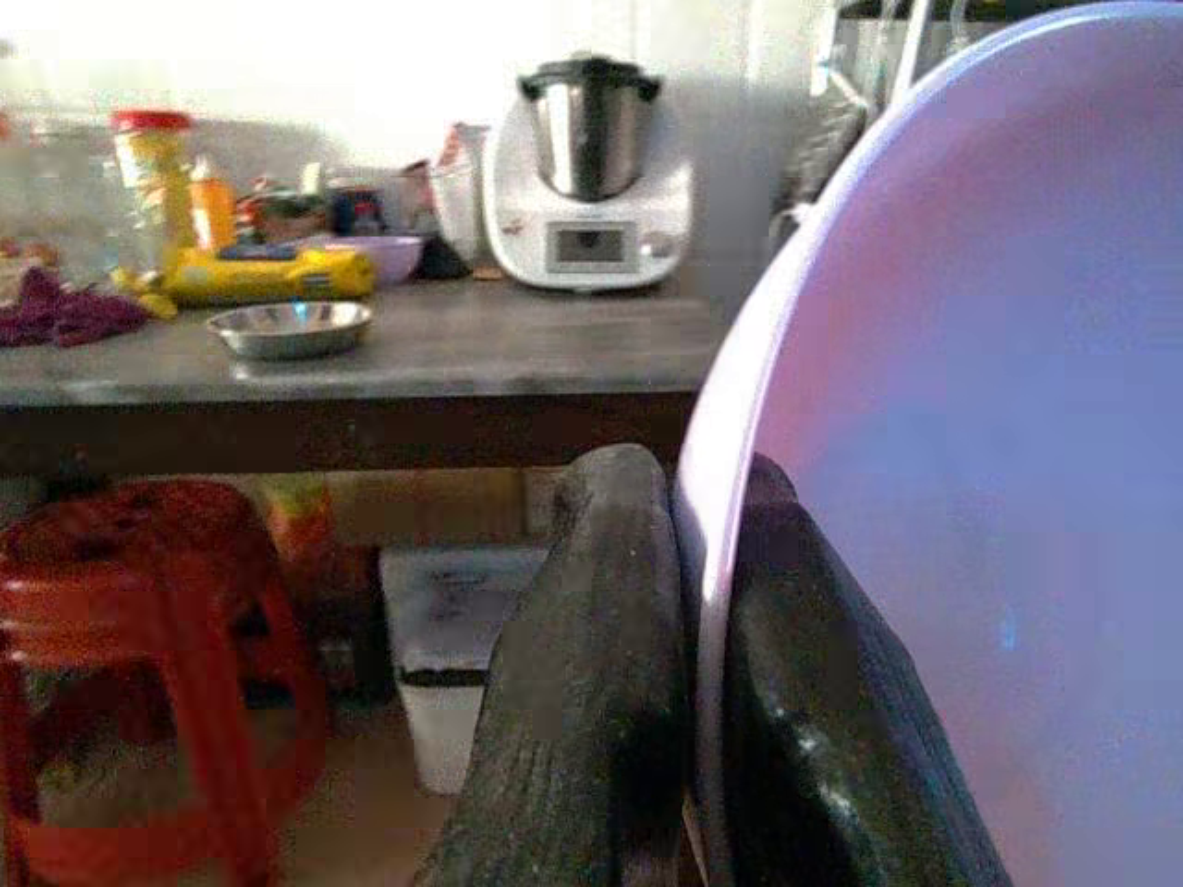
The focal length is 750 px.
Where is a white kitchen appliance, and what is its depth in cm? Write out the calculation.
Position in the image: (588, 170)
Opposite edges: (588, 58), (588, 289)
Apparent span = 289 - 58 = 231 px
True span ≈ 28.6 cm
Depth = focal length * true span / apparent span = 750 * 28.6 / 231 = 92.9 cm
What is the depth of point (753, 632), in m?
0.064
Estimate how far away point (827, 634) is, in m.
0.062
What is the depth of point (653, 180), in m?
1.020
